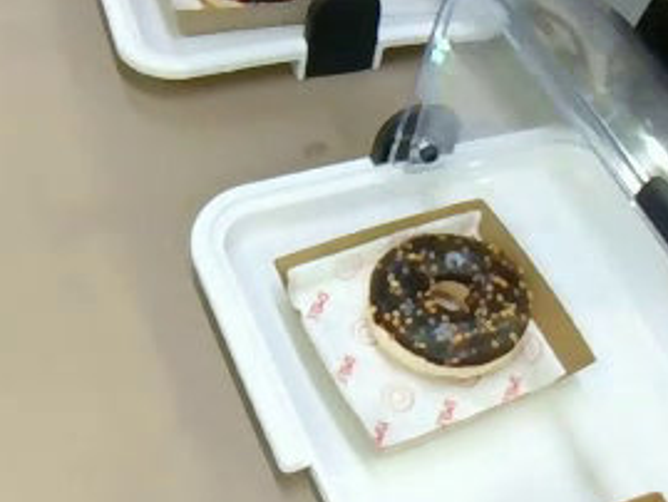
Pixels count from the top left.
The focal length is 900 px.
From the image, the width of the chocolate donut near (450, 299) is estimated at 9.0 centimetres.
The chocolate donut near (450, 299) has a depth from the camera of 50.7 centimetres.
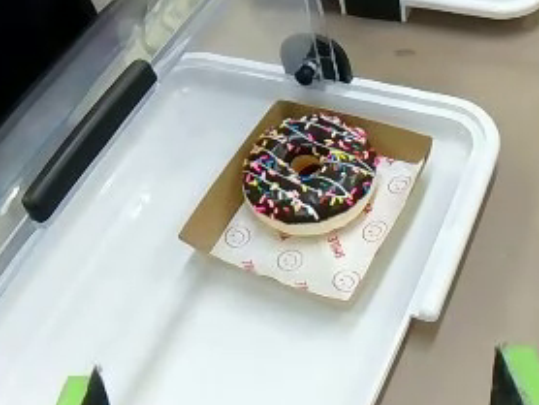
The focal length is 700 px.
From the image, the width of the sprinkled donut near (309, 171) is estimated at 9.1 centimetres.
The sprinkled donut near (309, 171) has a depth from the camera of 47.6 centimetres.
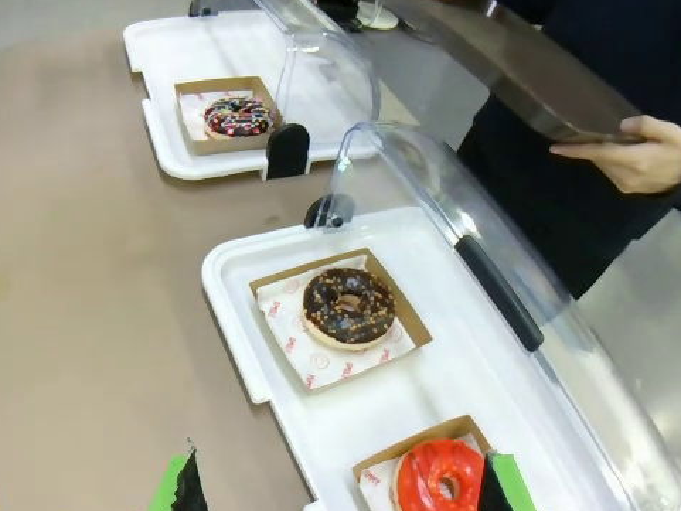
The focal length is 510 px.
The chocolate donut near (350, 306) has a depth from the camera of 50.5 centimetres.
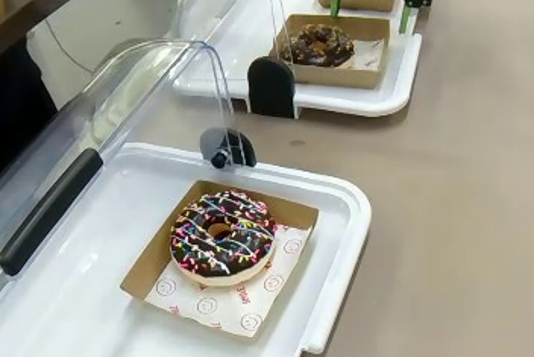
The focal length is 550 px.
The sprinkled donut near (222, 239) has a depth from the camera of 47.5 centimetres.
